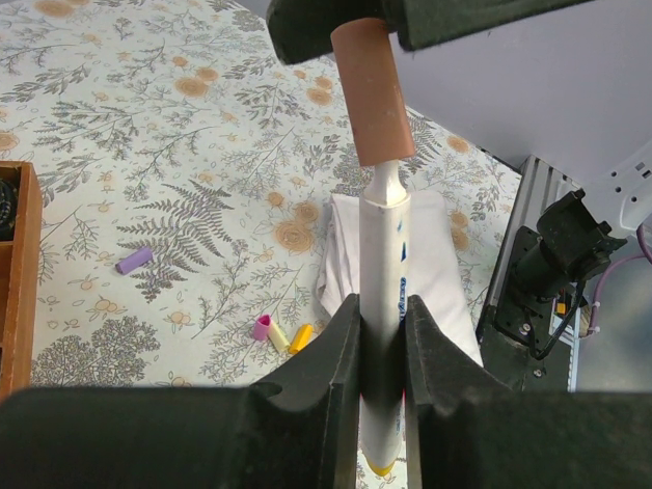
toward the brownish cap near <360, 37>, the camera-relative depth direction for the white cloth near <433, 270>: closer
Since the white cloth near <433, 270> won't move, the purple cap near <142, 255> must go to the right in the image to meet it.
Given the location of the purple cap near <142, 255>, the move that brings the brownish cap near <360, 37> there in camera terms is 22.4 cm left, 5.5 cm down and 31.8 cm forward.
